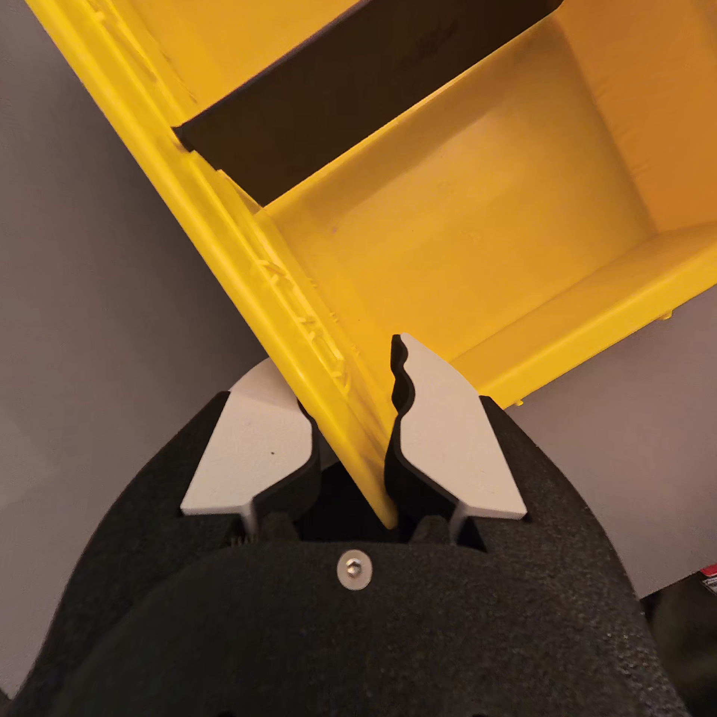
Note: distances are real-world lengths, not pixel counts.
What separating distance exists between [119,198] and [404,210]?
16.1 centimetres

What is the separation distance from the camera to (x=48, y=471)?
0.635 feet

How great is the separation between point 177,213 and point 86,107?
161 mm

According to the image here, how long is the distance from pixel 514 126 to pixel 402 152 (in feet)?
0.210

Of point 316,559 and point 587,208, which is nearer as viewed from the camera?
point 316,559

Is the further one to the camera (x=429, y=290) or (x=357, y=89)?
(x=429, y=290)

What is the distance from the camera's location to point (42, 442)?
191 millimetres

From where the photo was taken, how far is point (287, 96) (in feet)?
0.345

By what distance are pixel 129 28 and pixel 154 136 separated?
0.075 metres

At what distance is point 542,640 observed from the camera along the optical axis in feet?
0.138

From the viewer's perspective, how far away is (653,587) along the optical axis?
0.209 metres

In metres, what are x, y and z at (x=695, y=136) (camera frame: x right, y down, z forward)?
(0.159, -0.105, 0.142)

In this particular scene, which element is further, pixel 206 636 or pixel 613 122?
pixel 613 122

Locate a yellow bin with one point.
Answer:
[465,252]

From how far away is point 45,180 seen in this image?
6.62 inches

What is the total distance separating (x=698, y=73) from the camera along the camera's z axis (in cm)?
13.1

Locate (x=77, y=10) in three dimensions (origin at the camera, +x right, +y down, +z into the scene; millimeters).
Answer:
(-75, -93, 80)

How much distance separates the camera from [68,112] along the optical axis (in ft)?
0.535

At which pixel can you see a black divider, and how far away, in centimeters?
(349, 116), 13.4 centimeters
